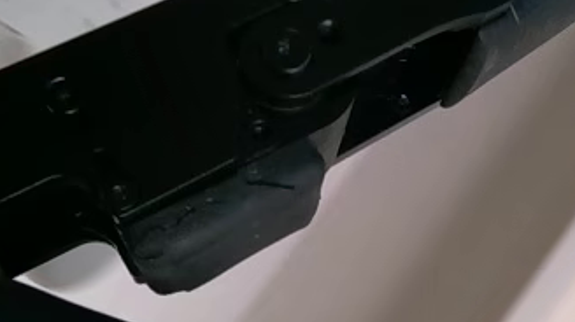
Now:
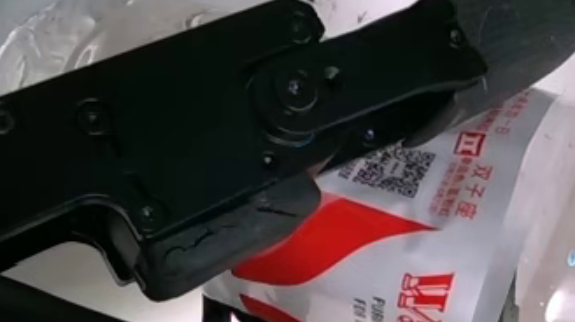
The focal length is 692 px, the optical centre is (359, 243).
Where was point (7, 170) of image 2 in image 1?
on the gripper
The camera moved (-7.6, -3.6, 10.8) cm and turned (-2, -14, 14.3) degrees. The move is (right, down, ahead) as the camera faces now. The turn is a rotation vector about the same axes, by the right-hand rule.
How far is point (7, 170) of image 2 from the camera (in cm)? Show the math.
In image 1: it moves with the camera, so can't triangulate
Depth by eye ≈ 7.1 cm
